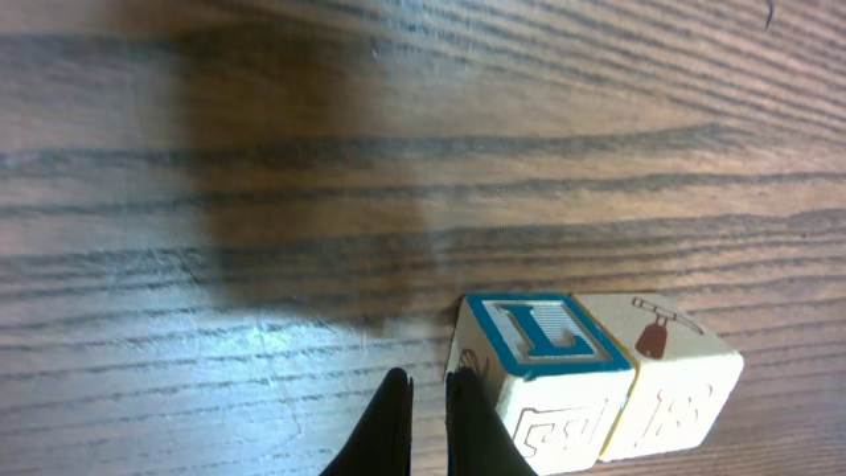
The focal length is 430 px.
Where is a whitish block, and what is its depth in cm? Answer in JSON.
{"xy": [557, 372], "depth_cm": 8.6}
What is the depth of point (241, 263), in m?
0.089
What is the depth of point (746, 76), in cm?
10.0
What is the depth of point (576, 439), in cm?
9.4
